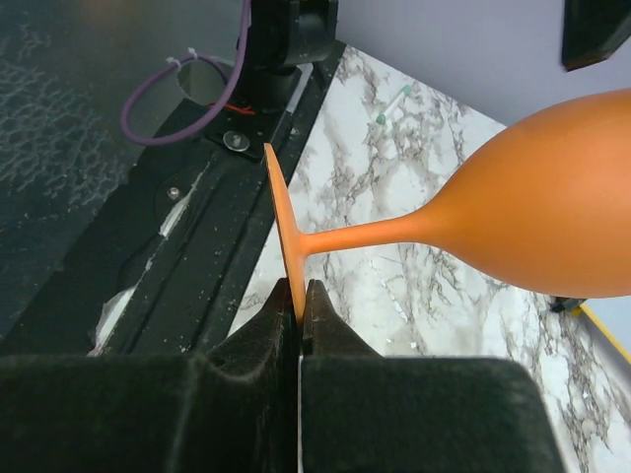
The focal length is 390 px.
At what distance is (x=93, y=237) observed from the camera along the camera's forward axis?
1.091ft

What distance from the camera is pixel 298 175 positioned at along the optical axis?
45.8 cm

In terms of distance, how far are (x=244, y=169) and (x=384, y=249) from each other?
182 millimetres

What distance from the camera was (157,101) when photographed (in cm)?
43.8

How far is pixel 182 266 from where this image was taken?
1.151ft

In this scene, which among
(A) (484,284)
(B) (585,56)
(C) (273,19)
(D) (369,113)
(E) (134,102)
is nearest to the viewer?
(B) (585,56)

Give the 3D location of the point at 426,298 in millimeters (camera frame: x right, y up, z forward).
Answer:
(120, -65, 428)

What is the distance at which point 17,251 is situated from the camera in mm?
306

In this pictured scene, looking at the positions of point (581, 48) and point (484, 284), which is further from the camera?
point (484, 284)

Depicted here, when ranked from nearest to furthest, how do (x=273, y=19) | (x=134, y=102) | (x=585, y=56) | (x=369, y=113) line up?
(x=585, y=56) → (x=273, y=19) → (x=134, y=102) → (x=369, y=113)

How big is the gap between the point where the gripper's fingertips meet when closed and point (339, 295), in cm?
24.7

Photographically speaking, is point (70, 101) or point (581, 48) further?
point (70, 101)

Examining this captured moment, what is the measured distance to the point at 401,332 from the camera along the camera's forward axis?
1.292ft

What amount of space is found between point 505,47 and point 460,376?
0.758 meters

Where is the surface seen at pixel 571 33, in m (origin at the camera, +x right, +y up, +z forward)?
(0.079, 0.064, 0.118)

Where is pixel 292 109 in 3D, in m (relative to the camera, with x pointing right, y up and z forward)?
(-0.035, 0.175, 0.520)

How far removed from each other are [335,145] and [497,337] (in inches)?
12.01

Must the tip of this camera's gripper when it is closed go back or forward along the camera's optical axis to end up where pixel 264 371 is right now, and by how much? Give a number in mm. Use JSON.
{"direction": "back", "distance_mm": 84}

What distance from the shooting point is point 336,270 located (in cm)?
40.6

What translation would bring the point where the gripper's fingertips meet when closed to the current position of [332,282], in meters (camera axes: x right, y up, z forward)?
(0.020, -0.024, 0.248)

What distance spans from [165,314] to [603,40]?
0.324m

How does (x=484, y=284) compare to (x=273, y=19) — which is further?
(x=484, y=284)

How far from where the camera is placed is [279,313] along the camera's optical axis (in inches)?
4.16

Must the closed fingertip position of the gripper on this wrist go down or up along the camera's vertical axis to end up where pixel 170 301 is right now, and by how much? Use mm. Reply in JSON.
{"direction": "down", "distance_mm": 33}

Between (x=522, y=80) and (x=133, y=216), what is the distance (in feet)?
2.208

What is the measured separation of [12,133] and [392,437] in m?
0.454

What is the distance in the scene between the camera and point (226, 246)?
0.377 metres
